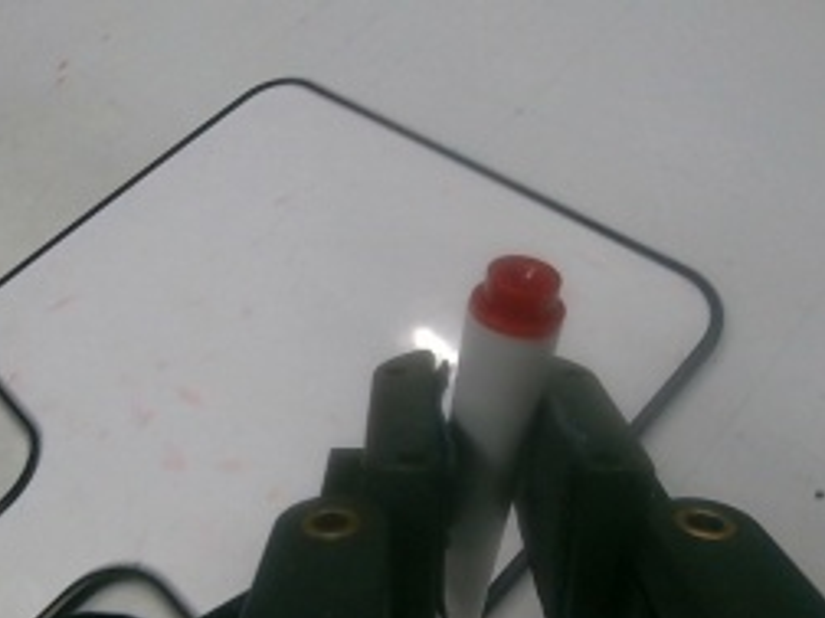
1. How wide do my fingers need to spread to hold the red cap at (515, 302), in cm? Number only.
1.0
